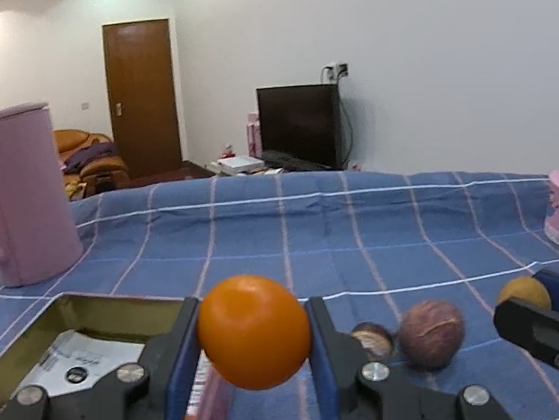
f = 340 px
3 inches wide hole, the orange at (251, 322) pass or not
Write 1 for yes and 0 for no. -> 1
which is deeper the pink kettle or the orange at (251, 322) -> The pink kettle
I want to know how far the cloth at (373, 243) is from the pink kettle at (30, 240). -> 16.4 inches
